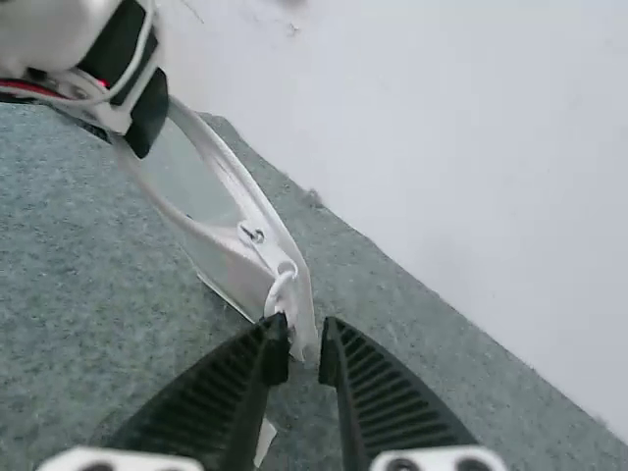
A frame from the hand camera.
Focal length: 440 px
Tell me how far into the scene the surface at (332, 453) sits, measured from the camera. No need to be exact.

280 mm

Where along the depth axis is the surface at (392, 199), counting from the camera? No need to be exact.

516 mm

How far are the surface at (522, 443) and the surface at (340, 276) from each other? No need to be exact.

207 mm

